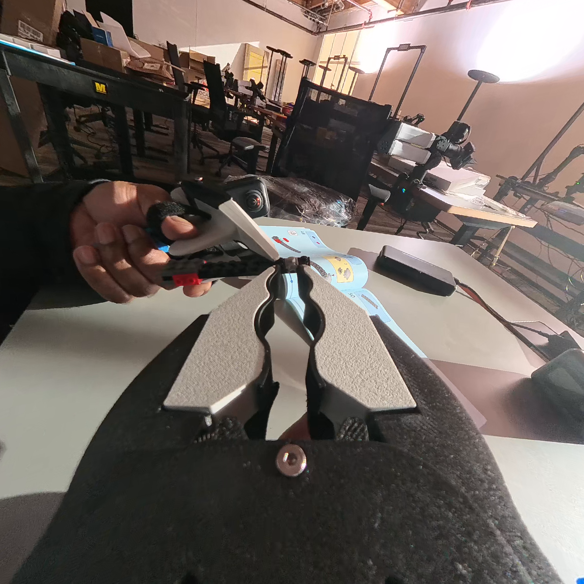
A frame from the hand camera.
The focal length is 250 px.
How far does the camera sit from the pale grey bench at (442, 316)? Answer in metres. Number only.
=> 0.358
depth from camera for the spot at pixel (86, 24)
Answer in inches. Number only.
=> 64.6
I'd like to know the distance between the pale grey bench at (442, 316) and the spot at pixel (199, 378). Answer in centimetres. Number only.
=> 37.9
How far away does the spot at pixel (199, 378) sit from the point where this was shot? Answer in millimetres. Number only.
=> 71
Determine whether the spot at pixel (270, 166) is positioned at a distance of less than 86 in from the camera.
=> no
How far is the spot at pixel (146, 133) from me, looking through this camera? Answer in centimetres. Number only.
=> 342.6
